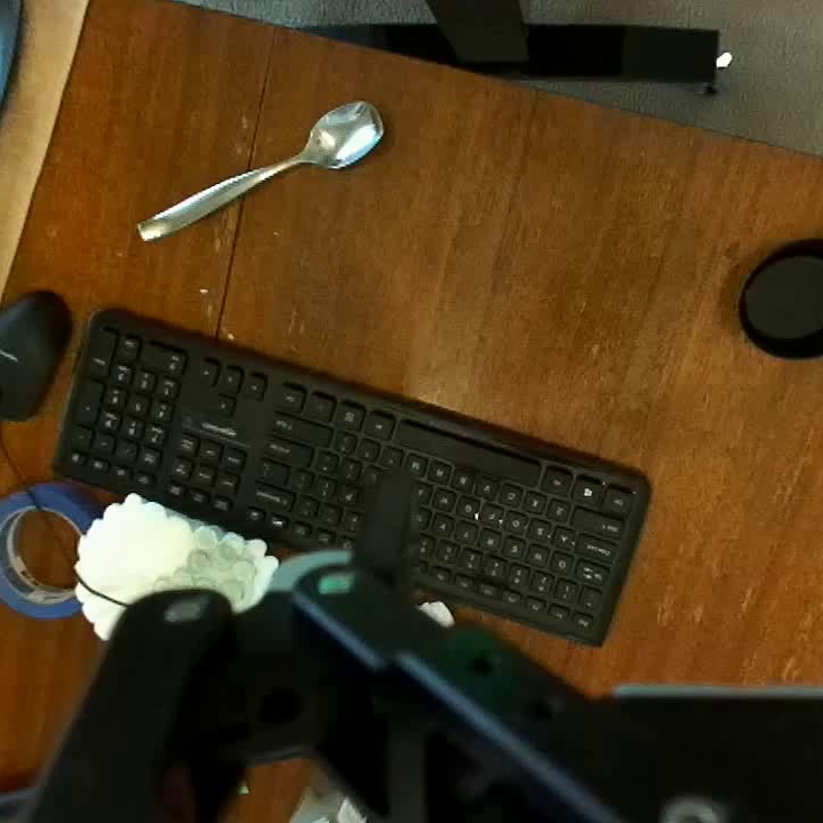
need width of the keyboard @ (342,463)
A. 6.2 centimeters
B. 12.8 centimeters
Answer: B
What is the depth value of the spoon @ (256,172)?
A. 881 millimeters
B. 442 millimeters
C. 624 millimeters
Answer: C
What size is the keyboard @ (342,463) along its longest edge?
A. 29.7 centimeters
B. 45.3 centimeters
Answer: B
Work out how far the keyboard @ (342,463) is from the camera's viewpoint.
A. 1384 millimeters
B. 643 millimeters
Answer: B
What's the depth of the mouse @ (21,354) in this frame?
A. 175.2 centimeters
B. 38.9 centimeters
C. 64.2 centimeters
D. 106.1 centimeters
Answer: C
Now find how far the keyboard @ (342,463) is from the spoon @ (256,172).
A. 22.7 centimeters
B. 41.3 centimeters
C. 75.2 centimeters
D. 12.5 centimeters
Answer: A
